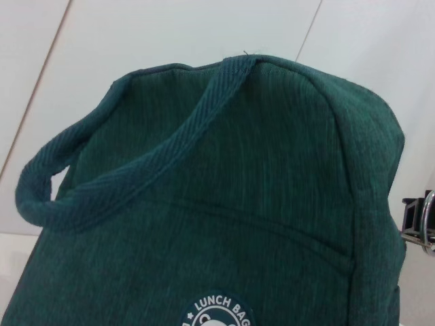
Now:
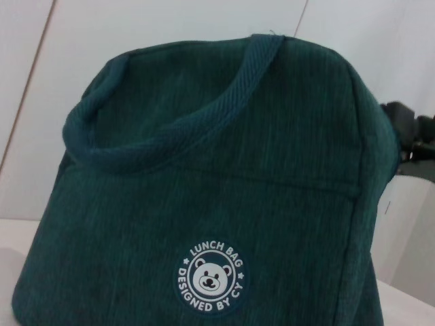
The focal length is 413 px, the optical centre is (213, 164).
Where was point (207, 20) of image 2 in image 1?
[212, 46]
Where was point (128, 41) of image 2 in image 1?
[133, 64]
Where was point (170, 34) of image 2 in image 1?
[174, 59]
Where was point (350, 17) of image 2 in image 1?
[349, 47]
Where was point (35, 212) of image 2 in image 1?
[26, 233]
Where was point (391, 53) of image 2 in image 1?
[385, 83]
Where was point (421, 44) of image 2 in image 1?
[414, 75]
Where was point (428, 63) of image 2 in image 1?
[419, 93]
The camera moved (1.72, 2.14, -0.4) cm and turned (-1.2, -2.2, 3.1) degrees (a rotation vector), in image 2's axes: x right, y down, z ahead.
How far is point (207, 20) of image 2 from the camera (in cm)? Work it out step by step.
In image 1: (212, 46)
Lens distortion: small
With the camera's turn undone = (212, 46) rotated by (1.2, 2.2, -3.1) degrees = (221, 36)
Shift in y = 36 − 20 = 16 px
Pixels from centre = 36 − 164 = -128 px
Depth = (focal length × move down − pixels from centre × move ahead) / shift = (413 × 2.14 − (-128) × (-0.4)) / 16 = (883.82 − 51.2) / 16 = 832.62 / 16 = 52.0 cm
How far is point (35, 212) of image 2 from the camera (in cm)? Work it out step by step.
In image 1: (26, 233)
Lens distortion: small
With the camera's turn undone = (26, 233) rotated by (1.2, 2.2, -3.1) degrees = (49, 232)
Shift in y = 232 − 212 = 20 px
Pixels from centre = 232 − 164 = 68 px
Depth = (focal length × move down − pixels from centre × move ahead) / shift = (413 × 2.14 − 68 × (-0.4)) / 20 = (883.82 − (-27.2)) / 20 = 911.02 / 20 = 45.6 cm
